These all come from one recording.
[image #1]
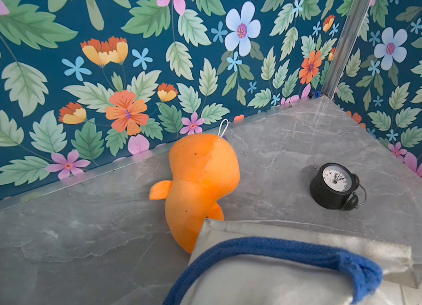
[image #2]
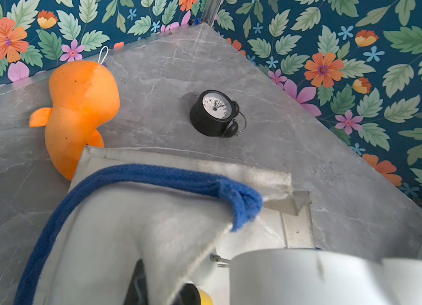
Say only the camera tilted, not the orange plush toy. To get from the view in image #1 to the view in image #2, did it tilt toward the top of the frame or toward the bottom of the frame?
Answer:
toward the bottom of the frame
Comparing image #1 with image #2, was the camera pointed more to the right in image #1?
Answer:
no
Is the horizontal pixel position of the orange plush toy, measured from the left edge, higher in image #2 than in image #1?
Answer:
no
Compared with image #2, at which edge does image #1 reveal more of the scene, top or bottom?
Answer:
top
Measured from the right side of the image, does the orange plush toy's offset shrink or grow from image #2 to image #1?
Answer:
shrink
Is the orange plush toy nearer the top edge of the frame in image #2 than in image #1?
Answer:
yes
